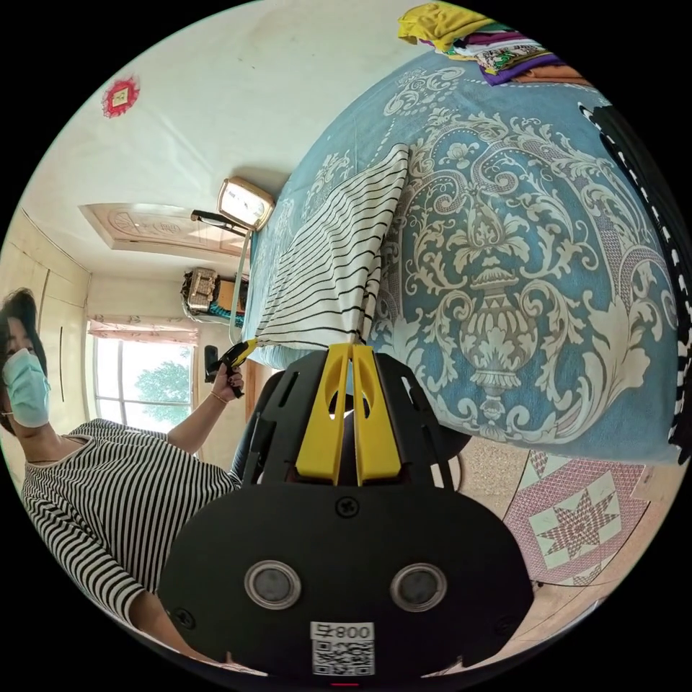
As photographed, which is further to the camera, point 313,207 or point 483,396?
point 313,207

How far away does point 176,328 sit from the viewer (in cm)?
282.7

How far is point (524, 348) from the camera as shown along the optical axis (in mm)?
139

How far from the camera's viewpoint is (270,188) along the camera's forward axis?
102.7cm

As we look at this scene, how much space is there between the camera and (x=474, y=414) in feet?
0.581

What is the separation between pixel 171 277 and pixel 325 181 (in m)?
3.665

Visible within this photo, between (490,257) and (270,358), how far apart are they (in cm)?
71.7

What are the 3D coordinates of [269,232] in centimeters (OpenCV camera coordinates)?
(-46.7, -74.9, 108.9)

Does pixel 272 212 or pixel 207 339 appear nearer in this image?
pixel 272 212

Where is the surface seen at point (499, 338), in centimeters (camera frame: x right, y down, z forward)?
(14.6, -1.3, 15.8)

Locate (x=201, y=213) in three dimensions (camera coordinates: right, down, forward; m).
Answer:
(-1.228, -1.187, 1.228)

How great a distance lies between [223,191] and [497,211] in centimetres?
156.3

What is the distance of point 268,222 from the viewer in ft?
3.933

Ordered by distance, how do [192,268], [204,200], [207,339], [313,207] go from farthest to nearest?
[207,339] > [192,268] > [204,200] > [313,207]

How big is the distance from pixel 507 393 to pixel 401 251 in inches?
9.17

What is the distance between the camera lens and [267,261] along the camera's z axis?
1.032 m

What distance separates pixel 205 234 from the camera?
1.709 m

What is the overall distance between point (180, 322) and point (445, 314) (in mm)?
4034

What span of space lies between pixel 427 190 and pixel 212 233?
2376 millimetres

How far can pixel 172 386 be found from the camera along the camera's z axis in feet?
9.724

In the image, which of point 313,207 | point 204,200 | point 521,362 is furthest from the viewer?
point 204,200

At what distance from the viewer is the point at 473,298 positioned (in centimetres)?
18.4

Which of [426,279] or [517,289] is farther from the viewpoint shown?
[426,279]
